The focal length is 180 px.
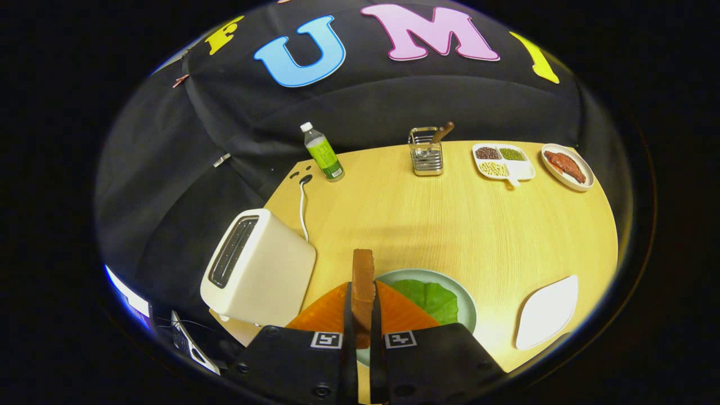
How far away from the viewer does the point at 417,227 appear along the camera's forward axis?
345mm

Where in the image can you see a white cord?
(301,211)

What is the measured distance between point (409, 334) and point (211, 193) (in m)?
0.943

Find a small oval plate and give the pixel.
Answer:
[566, 166]

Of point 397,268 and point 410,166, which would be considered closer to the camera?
point 397,268

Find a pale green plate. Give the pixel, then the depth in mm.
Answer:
[466, 307], 195 mm

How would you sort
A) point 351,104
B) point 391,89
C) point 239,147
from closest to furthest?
point 391,89 → point 351,104 → point 239,147

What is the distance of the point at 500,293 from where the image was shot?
0.645 feet

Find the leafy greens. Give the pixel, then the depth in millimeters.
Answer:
(431, 298), 215 millimeters

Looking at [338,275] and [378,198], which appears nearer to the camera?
[338,275]

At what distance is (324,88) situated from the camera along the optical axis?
1.586 ft

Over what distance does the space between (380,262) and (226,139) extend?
0.945 meters

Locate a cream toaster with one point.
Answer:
(259, 269)

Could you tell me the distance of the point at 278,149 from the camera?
0.761 metres

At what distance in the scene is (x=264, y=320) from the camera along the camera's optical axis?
0.195 meters

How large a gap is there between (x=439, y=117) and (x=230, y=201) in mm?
983

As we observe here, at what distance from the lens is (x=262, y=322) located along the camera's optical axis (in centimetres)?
19.1

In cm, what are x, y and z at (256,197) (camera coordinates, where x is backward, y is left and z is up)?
(-88.1, 59.0, 7.7)

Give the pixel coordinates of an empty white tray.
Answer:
[548,313]

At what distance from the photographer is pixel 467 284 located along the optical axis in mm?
232

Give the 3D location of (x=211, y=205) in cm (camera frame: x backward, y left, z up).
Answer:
(-63.0, 70.8, 2.3)

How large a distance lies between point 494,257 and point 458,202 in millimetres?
157

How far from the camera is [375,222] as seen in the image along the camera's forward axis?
389 millimetres
